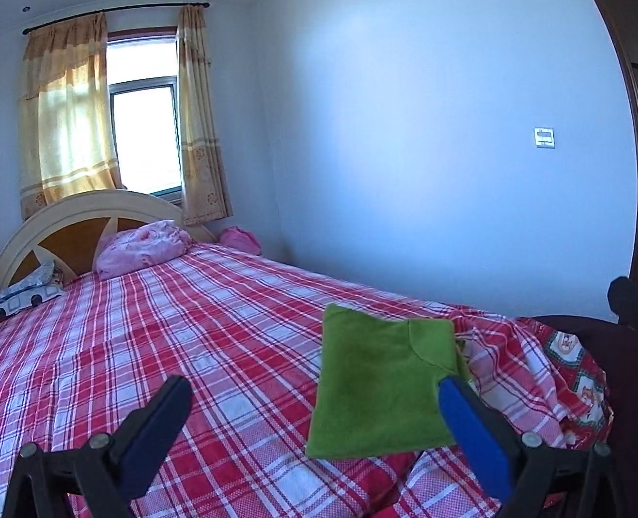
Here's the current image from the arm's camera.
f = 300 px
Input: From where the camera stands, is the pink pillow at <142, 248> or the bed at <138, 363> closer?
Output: The bed
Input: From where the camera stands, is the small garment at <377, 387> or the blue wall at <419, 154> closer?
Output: The small garment
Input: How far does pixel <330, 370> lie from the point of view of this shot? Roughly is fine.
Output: 38 cm
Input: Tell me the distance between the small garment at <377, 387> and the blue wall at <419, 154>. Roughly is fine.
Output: 137 cm
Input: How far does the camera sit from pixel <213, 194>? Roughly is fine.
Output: 199 cm
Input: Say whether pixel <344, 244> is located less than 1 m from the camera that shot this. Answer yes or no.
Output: No
